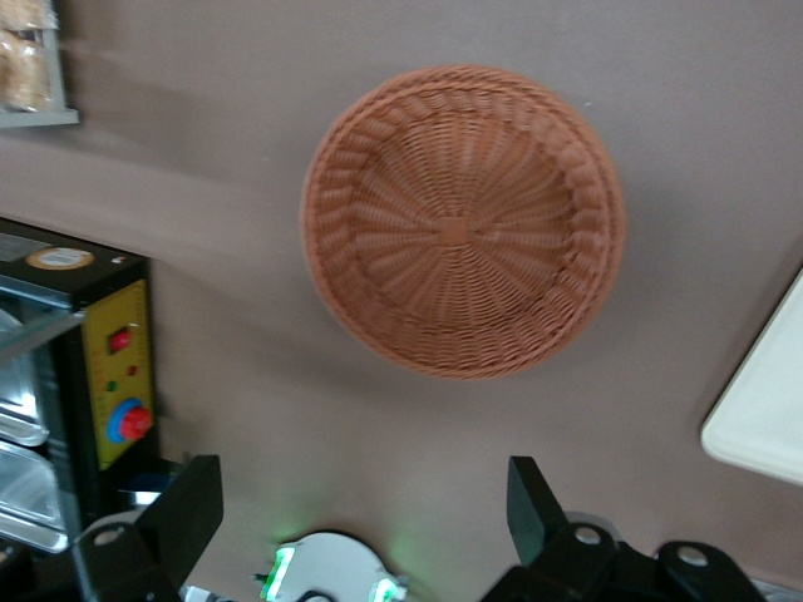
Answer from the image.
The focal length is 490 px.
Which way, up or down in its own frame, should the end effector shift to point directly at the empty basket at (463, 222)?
Up
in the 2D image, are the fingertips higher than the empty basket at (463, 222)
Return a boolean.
False
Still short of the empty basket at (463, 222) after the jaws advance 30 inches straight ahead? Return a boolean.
False
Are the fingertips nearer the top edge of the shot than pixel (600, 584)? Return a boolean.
True
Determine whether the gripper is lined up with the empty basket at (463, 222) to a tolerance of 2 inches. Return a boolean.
False
